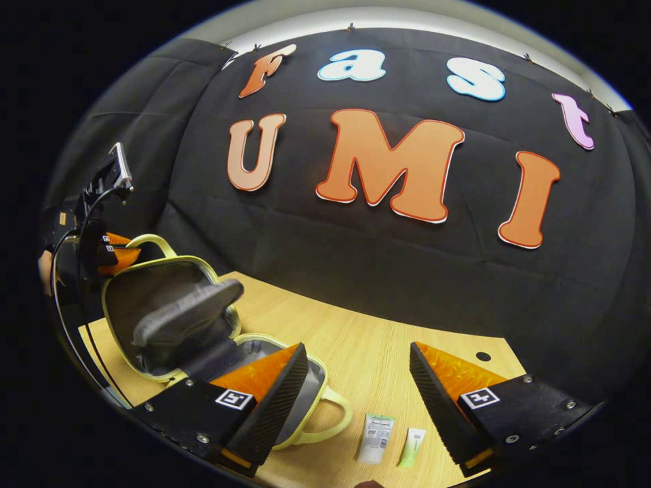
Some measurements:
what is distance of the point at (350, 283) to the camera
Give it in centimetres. 64.3 centimetres.
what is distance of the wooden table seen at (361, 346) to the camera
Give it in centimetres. 49.9 centimetres.
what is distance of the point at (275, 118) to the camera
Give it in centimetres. 56.8 centimetres.
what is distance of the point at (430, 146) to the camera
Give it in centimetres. 43.8 centimetres.
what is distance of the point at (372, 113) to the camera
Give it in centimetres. 47.1 centimetres.
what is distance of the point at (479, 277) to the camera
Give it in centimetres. 48.0 centimetres.
